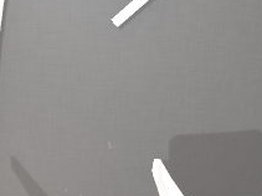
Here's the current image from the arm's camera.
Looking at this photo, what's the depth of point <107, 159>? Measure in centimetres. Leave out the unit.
20.6
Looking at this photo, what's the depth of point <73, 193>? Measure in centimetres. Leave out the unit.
21.5
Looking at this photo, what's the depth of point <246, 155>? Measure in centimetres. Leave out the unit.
21.8
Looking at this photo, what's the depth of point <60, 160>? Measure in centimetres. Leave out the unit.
20.3
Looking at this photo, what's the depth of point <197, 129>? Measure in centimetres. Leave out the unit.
20.5
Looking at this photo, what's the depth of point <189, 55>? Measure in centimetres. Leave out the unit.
18.4
